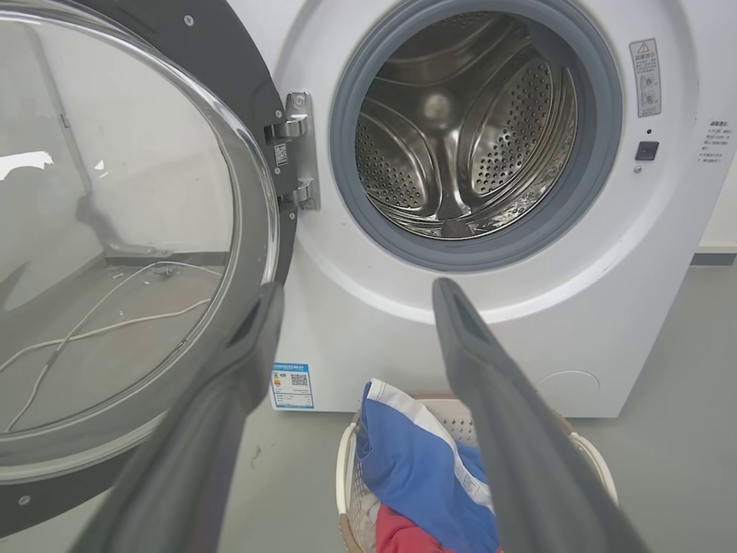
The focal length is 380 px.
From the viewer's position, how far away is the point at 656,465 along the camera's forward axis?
0.602 meters

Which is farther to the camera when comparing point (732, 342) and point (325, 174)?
point (732, 342)

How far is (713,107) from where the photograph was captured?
38.3cm

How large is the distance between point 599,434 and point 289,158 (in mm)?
689

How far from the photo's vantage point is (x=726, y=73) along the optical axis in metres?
0.366

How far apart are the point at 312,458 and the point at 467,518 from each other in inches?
10.72

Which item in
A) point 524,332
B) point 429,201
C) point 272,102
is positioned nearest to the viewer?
point 272,102

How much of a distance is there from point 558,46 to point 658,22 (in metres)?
0.098

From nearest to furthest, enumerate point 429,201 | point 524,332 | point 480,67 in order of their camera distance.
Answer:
point 524,332, point 480,67, point 429,201

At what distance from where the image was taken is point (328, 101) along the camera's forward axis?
43.1 centimetres

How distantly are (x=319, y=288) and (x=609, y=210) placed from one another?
15.73 inches

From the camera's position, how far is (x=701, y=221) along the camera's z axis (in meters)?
0.451

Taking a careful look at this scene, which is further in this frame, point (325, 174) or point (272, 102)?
point (325, 174)

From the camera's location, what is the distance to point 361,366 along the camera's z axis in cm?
61.3

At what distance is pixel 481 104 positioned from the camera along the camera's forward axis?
76.1 centimetres

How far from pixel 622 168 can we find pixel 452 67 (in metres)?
0.419

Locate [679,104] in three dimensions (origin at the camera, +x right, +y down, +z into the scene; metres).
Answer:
(0.350, -0.194, 0.400)

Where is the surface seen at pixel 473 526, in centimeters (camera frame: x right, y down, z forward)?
(12.9, 30.9, 46.4)

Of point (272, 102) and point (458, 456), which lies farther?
point (458, 456)

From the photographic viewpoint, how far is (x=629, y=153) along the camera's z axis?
43.6 cm

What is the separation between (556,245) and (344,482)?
0.402 metres

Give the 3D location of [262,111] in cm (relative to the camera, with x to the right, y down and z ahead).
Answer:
(-10.5, -16.4, 37.0)

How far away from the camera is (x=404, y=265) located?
21.00 inches
